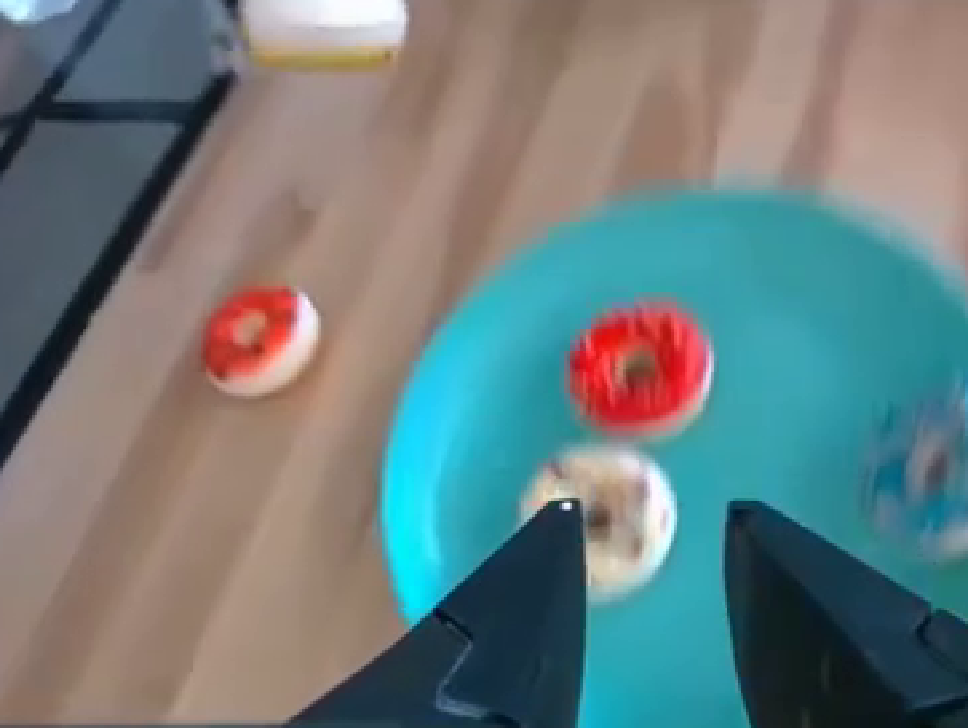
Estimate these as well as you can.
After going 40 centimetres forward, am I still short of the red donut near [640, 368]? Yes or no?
no
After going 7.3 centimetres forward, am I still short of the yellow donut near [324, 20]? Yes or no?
yes
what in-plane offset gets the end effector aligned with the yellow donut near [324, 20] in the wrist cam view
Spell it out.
left: seven centimetres / up: seven centimetres
